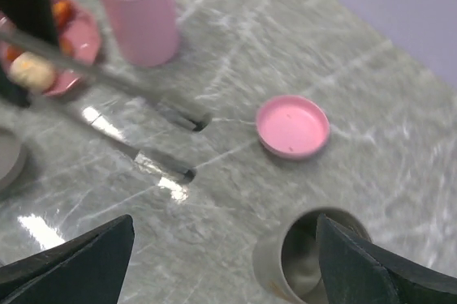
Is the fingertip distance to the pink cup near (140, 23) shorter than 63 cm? yes
